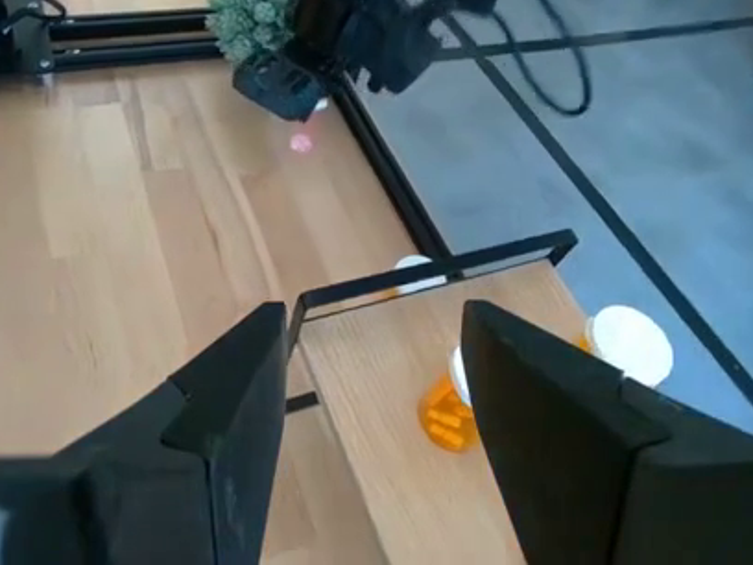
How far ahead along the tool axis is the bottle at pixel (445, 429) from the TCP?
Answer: 17.4 centimeters.
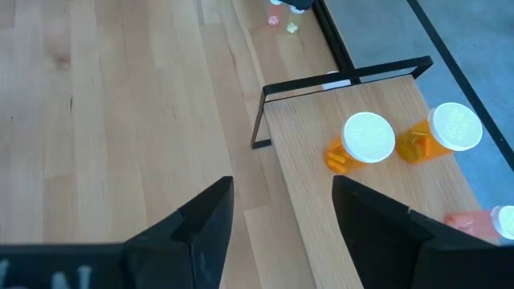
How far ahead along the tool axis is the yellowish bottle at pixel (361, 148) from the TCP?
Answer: 11.1 centimeters.
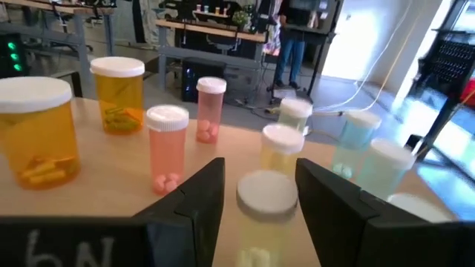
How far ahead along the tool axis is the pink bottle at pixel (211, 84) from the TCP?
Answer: 12.9 centimeters.
